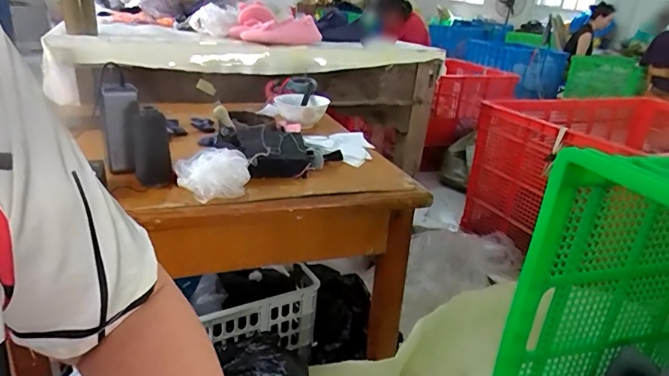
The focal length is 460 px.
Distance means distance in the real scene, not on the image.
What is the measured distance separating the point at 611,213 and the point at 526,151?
1.149 meters

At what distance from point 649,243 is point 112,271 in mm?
868

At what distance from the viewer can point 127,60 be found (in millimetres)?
1111

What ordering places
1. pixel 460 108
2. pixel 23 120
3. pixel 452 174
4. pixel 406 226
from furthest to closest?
pixel 460 108
pixel 452 174
pixel 406 226
pixel 23 120

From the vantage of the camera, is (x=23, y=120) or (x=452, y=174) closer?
(x=23, y=120)

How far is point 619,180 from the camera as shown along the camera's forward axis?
665mm

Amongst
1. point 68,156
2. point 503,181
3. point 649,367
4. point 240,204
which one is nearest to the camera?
point 68,156

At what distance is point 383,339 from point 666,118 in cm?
200.2

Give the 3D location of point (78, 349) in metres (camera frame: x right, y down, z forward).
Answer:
(-0.171, 0.108, 0.306)

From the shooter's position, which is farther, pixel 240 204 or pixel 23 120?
pixel 240 204

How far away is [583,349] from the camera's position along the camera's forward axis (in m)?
0.875

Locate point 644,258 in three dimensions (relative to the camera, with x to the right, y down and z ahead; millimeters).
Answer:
(560, 127, 829)

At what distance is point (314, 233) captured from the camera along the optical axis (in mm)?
682

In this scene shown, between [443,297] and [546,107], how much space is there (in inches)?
33.66

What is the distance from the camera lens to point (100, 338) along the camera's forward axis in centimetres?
31.4

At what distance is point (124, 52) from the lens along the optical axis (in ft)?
3.639

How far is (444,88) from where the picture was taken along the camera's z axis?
2699mm

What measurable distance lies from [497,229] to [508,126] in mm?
379

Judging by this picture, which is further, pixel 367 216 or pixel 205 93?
pixel 205 93

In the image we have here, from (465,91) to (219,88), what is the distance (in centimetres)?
166.1

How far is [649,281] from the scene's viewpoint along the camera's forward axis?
2.853 ft

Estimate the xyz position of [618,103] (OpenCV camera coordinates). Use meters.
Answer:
(1.201, -0.357, 1.940)

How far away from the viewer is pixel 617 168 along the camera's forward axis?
26.05 inches
